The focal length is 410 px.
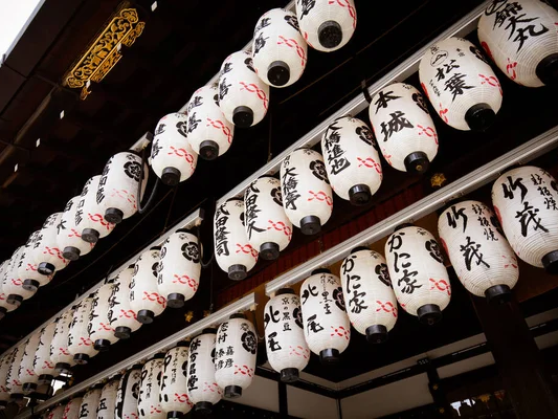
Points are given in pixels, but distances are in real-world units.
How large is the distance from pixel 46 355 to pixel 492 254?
6240 mm

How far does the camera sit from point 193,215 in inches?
187

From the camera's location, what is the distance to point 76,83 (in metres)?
4.99

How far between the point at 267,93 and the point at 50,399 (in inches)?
241

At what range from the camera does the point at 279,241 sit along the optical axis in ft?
11.6

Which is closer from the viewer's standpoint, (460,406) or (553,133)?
(553,133)

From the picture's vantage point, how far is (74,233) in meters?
5.00

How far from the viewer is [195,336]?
15.3 feet

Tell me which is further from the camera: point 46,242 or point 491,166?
point 46,242

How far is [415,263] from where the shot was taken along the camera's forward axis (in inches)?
113

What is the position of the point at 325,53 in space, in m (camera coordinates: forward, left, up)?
(4.65, -0.52, 1.76)

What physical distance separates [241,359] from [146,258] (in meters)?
1.77

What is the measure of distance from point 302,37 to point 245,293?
129 inches

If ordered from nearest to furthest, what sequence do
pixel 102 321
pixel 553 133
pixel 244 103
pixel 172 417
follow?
1. pixel 553 133
2. pixel 244 103
3. pixel 172 417
4. pixel 102 321

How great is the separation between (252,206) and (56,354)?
4020 mm

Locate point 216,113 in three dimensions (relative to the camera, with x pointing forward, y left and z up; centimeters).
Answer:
(388, 59, 90)

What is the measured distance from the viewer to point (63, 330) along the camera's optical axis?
596 centimetres

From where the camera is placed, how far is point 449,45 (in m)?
2.95

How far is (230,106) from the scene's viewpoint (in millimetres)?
3450

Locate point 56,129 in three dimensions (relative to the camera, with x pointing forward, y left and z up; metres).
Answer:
(5.60, 2.99, 1.08)

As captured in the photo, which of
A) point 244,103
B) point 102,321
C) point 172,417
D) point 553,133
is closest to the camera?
point 553,133

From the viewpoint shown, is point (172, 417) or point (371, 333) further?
point (172, 417)

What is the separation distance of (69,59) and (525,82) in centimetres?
464
